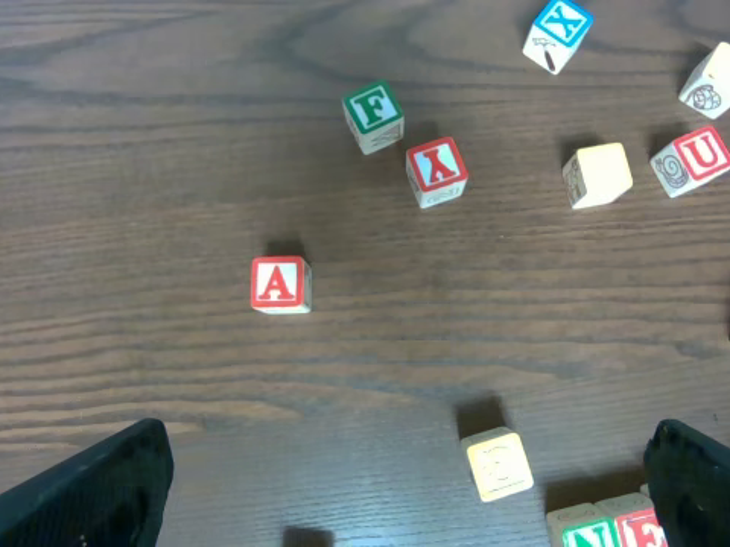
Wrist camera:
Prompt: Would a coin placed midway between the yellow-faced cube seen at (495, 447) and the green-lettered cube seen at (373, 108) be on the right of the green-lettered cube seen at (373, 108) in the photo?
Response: yes

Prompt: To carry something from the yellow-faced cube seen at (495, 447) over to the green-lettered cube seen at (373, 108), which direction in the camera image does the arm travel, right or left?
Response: left

